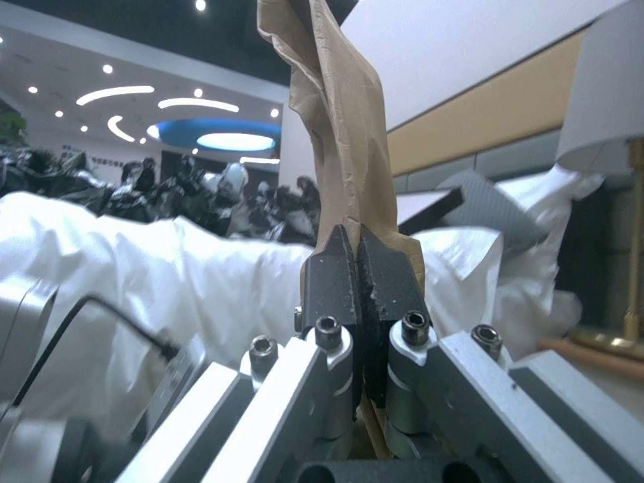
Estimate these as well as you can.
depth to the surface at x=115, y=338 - 41.9 centimetres.
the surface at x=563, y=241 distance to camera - 89.6 centimetres.
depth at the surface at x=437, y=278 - 65.4 centimetres.
